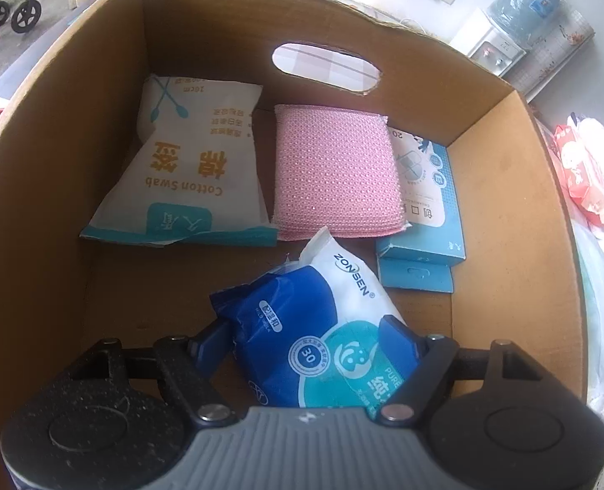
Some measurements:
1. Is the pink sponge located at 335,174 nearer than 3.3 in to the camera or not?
no
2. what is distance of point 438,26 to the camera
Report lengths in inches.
about 51.7 in
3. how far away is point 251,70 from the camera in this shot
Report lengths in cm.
about 18.5 cm
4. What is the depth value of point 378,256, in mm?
about 207 mm
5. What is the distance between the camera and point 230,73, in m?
about 0.186 m
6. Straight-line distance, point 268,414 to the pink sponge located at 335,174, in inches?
about 5.9 in
